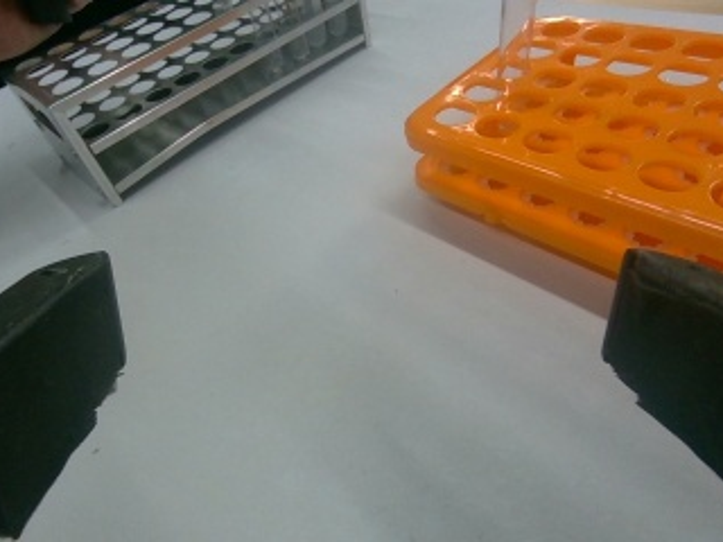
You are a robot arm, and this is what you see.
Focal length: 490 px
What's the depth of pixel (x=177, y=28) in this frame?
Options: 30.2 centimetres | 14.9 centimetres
30.2 centimetres
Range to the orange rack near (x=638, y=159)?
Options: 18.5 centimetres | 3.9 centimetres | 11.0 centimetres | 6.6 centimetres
18.5 centimetres
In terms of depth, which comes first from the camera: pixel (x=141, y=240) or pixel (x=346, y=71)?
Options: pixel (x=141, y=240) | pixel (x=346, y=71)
pixel (x=141, y=240)
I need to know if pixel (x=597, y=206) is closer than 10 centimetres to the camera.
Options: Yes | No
No
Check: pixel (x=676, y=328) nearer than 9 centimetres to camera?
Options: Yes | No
Yes
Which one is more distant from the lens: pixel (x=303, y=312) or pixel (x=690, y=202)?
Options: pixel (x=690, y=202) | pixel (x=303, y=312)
pixel (x=303, y=312)
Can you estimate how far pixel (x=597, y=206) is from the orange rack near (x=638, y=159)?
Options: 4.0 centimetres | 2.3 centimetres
2.3 centimetres
